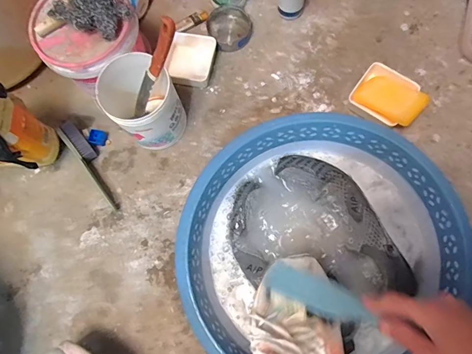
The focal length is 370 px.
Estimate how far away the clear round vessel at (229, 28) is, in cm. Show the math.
Edges: (228, 4), (228, 52)
Real size parallel to the image plane ≈ 8.7 cm
Size in the image = 52 − 4 = 48 px
Distance from the camera = focal length × real size ÷ size in the image = 370 × 8.7 ÷ 48 = 67.1 cm
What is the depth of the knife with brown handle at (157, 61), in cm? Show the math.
Edges: (169, 17), (137, 118)
Real size parallel to the image plane ≈ 15.4 cm
Size in the image = √((169 − 137)² + (118 − 17)²) = 106 px
Distance from the camera = focal length × real size ÷ size in the image = 370 × 15.4 ÷ 106 = 53.8 cm
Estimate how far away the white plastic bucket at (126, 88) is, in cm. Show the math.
Edges: (96, 99), (180, 99)
Real size parallel to the image plane ≈ 13.3 cm
Size in the image = 180 − 96 = 84 px
Distance from the camera = focal length × real size ÷ size in the image = 370 × 13.3 ÷ 84 = 58.6 cm
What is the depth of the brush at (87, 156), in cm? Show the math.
Edges: (58, 126), (119, 207)
Real size parallel to the image plane ≈ 16.7 cm
Size in the image = √((119 − 58)² + (207 − 126)²) = 101 px
Distance from the camera = focal length × real size ÷ size in the image = 370 × 16.7 ÷ 101 = 61.2 cm
